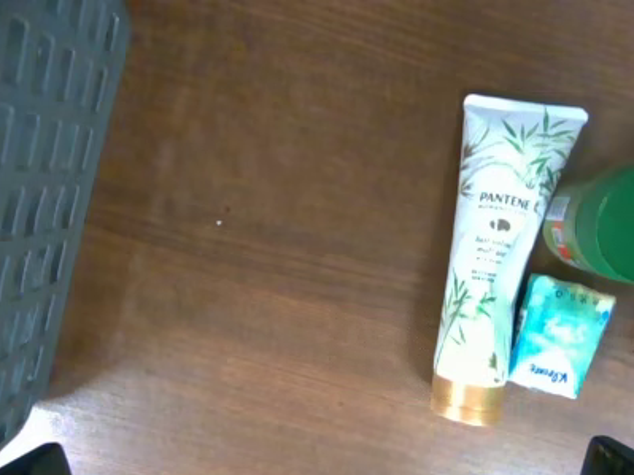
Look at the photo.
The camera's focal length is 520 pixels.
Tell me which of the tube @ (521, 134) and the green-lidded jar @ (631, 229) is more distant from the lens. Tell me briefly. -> It would be the tube.
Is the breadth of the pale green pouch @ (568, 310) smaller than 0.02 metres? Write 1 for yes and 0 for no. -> 0
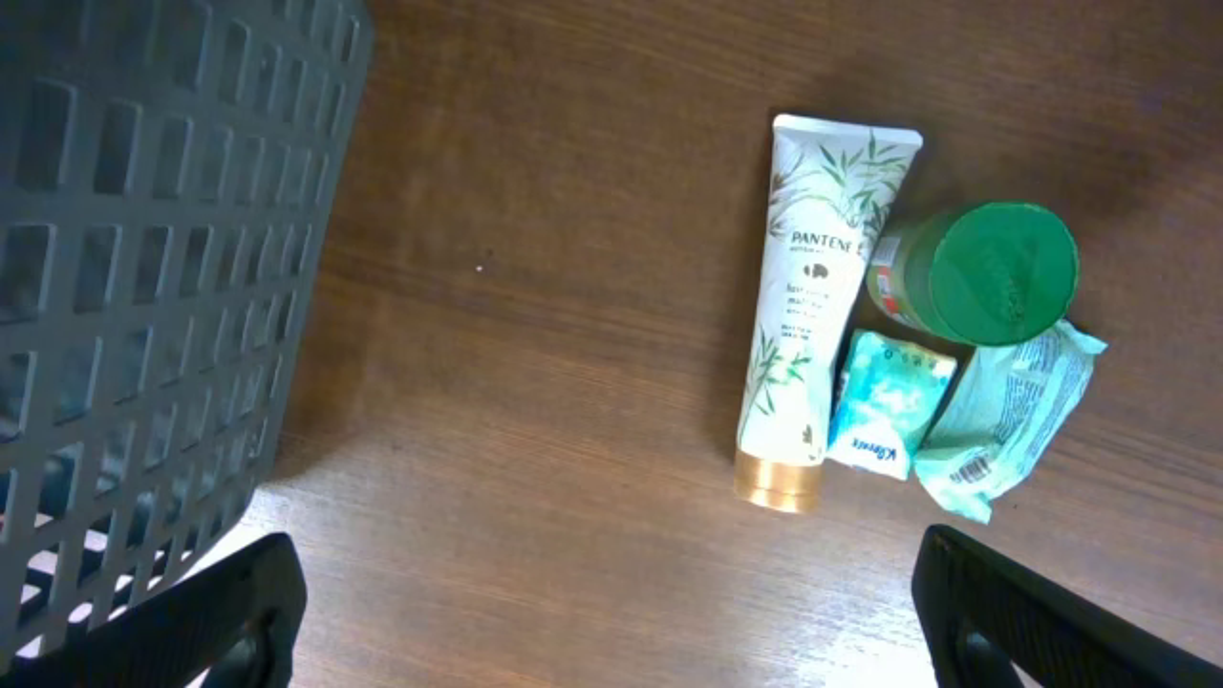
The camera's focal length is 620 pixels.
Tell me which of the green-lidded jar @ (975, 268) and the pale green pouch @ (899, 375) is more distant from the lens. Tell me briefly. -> It would be the pale green pouch.
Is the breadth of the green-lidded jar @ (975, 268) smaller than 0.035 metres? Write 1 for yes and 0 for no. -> 0
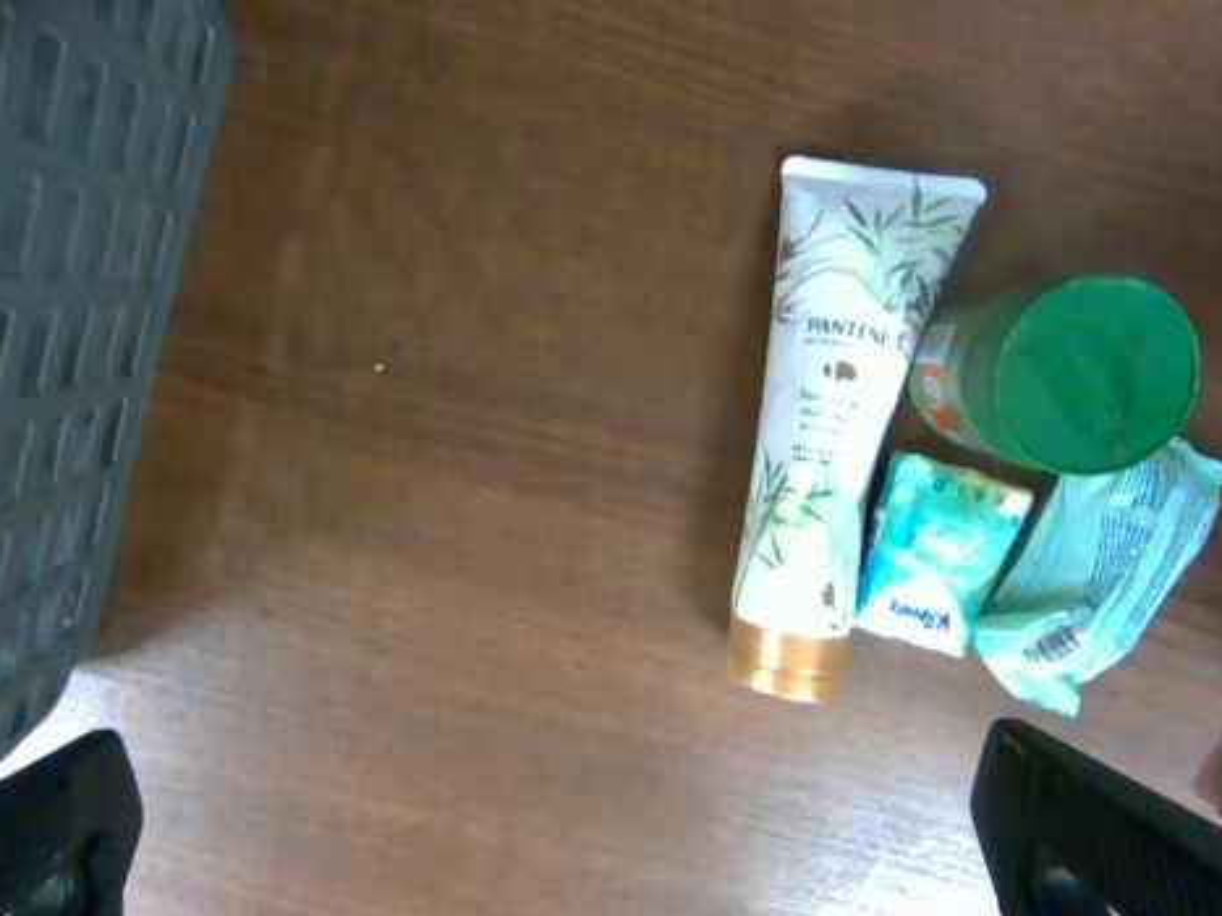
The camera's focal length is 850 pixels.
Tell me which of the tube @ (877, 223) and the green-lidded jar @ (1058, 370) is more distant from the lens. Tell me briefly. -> It would be the tube.
